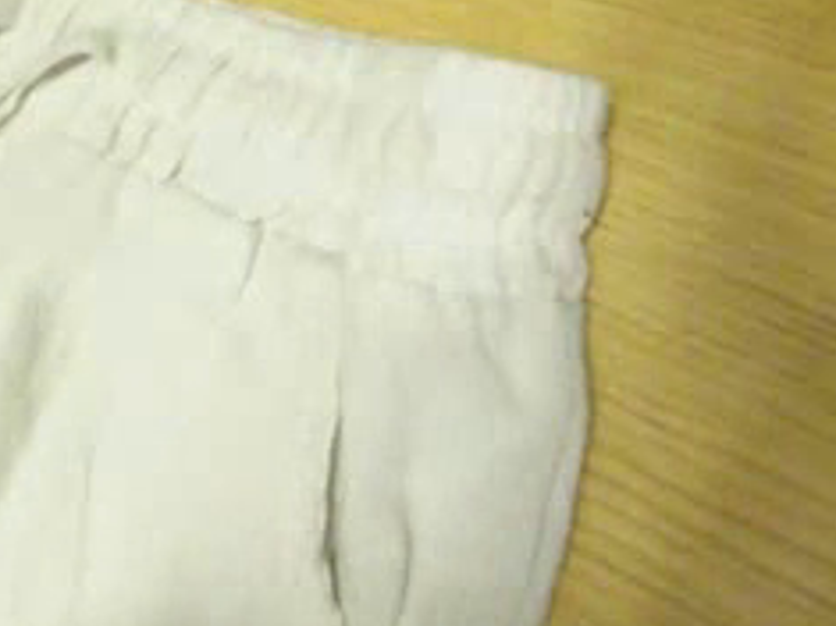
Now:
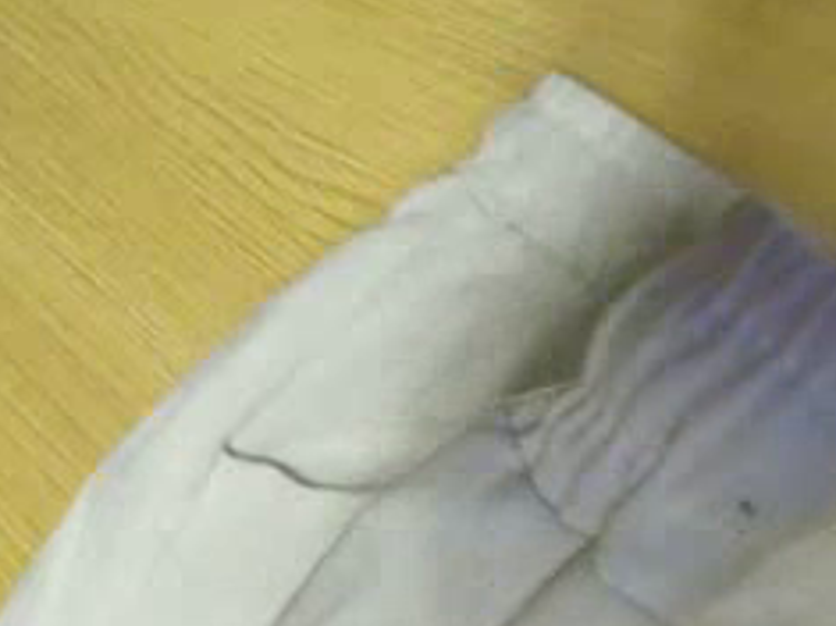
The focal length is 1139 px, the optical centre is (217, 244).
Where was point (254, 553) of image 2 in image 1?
out of view
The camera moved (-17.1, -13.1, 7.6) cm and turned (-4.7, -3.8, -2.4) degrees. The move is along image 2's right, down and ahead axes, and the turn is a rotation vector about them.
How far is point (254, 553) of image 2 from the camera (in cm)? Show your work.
Match in image 1: out of view, so can't triangulate
Estimated depth ≈ 28.6 cm
